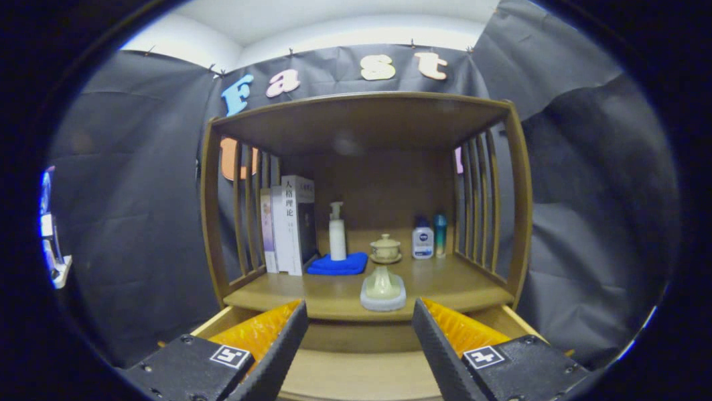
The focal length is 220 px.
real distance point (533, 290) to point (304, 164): 42.8 inches
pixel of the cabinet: (364, 115)
